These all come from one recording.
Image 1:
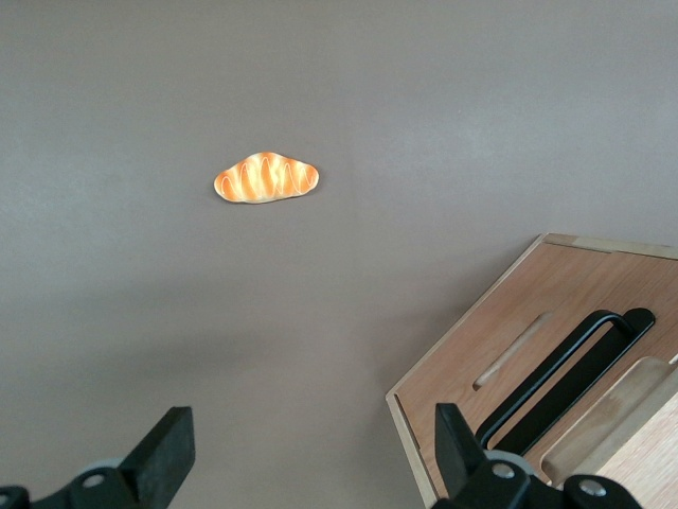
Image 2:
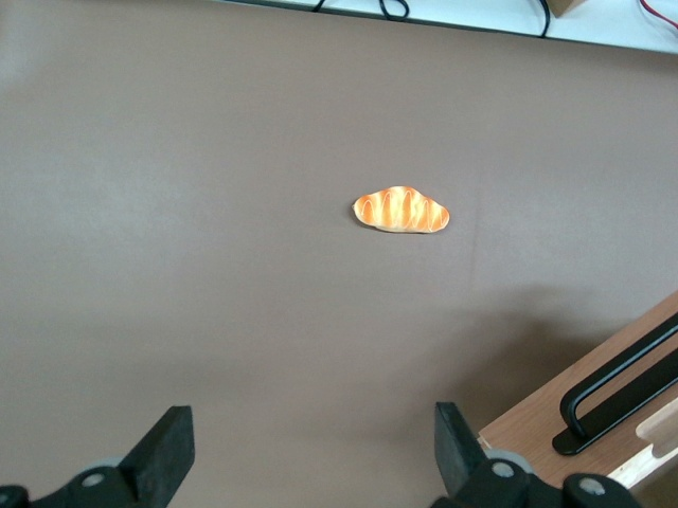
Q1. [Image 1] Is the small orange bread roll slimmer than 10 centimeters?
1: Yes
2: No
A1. 1

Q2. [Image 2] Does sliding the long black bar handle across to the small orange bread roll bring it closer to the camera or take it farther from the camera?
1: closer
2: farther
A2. 2

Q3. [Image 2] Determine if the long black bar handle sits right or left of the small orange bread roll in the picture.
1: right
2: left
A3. 1

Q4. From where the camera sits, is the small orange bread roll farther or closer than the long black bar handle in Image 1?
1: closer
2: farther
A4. 2

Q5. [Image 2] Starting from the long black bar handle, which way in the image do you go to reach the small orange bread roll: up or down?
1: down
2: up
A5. 2

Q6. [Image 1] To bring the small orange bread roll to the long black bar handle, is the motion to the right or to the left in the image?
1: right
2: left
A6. 1

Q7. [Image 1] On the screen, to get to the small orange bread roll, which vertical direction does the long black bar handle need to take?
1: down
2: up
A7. 2

